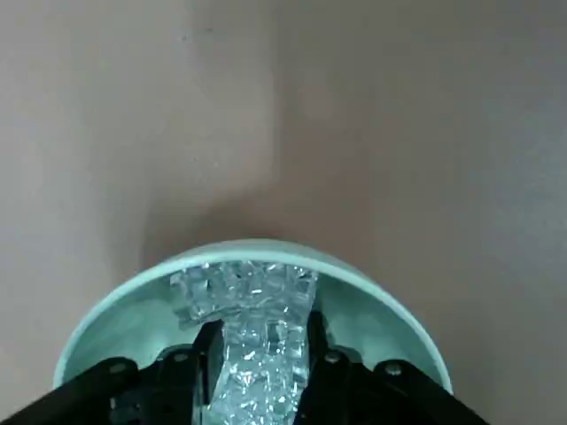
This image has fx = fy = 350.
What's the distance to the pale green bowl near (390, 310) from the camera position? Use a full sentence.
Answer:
Measured from the camera, the pale green bowl near (390, 310) is 0.113 meters away.
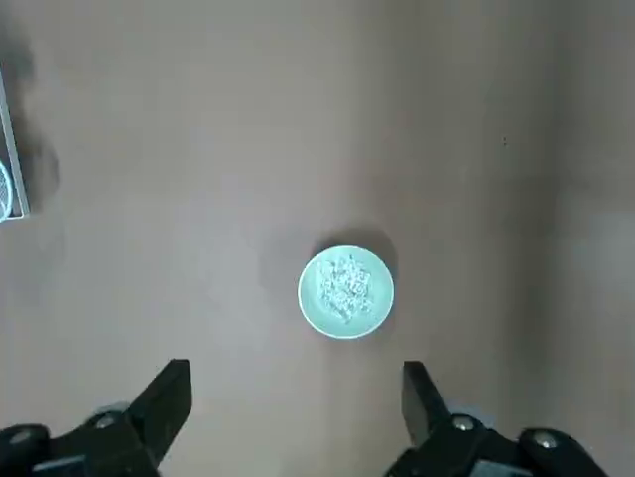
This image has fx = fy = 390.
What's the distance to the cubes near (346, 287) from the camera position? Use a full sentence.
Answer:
Measured from the camera, the cubes near (346, 287) is 0.576 meters away.
